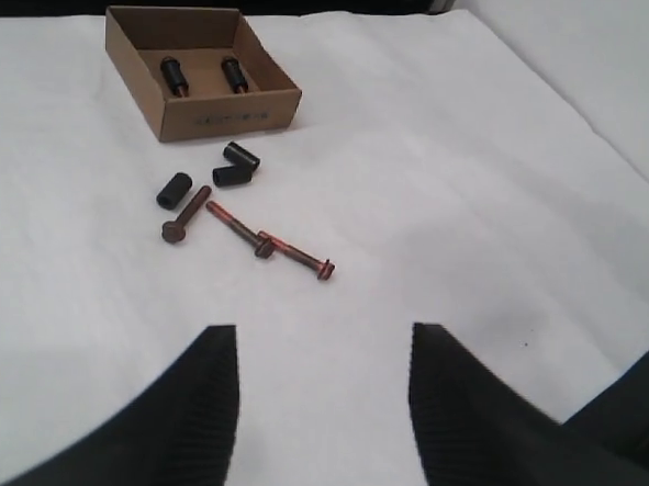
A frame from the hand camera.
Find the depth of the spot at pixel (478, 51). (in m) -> 0.854 m
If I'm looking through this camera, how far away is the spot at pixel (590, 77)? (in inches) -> 30.5 in
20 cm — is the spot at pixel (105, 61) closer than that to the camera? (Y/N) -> N
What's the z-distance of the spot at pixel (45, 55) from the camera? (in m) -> 0.502 m
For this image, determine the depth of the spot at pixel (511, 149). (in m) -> 0.696 m
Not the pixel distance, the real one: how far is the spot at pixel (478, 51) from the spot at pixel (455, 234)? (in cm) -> 43.7 cm
